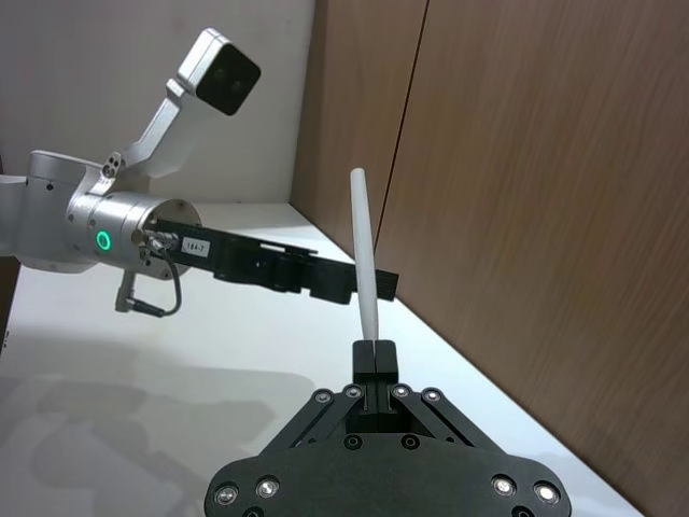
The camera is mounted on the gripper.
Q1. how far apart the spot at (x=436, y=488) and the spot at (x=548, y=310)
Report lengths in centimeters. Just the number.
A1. 39.8

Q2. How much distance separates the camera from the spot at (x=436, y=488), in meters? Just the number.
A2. 0.099

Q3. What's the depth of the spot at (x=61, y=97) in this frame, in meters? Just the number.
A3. 0.708

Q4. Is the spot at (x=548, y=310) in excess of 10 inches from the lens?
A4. yes

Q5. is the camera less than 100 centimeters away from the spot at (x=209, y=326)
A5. yes

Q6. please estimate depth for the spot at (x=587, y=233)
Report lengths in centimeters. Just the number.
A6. 40.2

